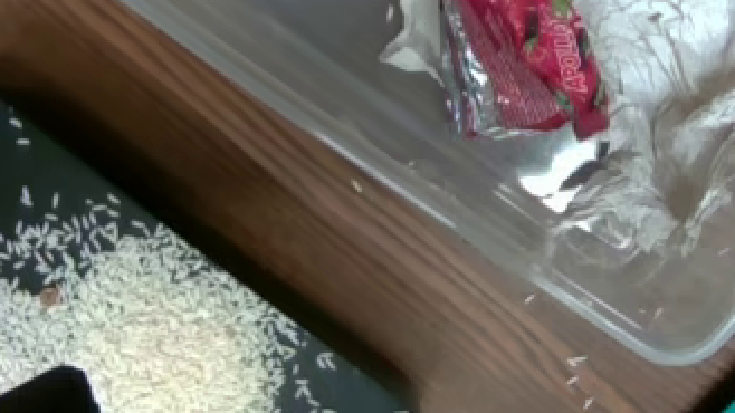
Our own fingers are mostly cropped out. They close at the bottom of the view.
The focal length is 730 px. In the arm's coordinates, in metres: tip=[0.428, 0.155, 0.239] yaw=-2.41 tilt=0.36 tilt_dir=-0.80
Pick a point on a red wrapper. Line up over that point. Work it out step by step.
Red wrapper: at (521, 63)
Where the gripper would land: (450, 195)
Gap right in the image ≈ 0.026 m
Gap up in the image ≈ 0.049 m
Image right, in the arm's axes = (cos(yaw), sin(yaw)) = (cos(-2.41), sin(-2.41)) = (-0.744, -0.668)
Image up, in the arm's axes = (-sin(yaw), cos(yaw)) = (0.668, -0.744)
Move = gap right * image right + gap up * image up = 0.026 * (-0.744, -0.668) + 0.049 * (0.668, -0.744) = (0.013, -0.054) m
Target = tip + move = (0.428, 0.155) + (0.013, -0.054) = (0.441, 0.101) m
Length of the move = sqrt(0.013^2 + (-0.054)^2) = 0.056 m
Lined up before moving (within 0.02 m)? 0.056 >= 0.02, so no
